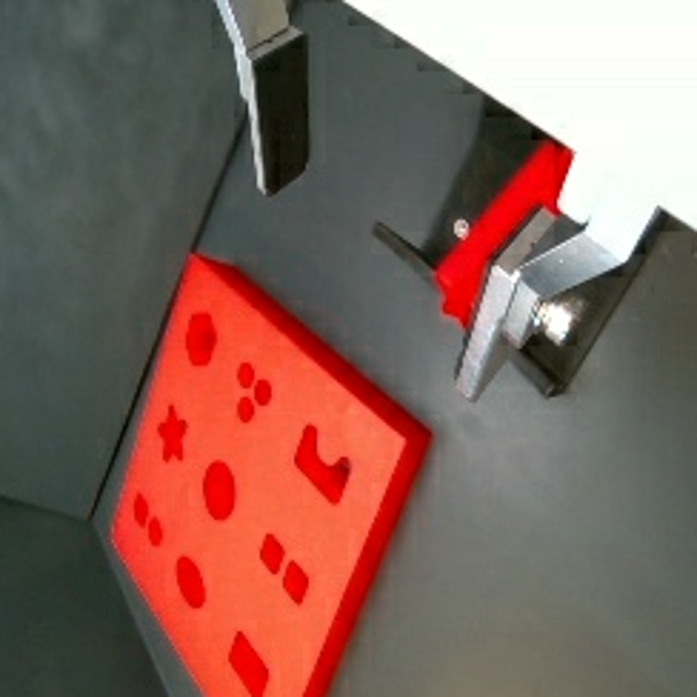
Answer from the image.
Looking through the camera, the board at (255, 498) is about 34 cm away.
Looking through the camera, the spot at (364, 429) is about 30 cm away.
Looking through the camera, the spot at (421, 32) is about 8 cm away.
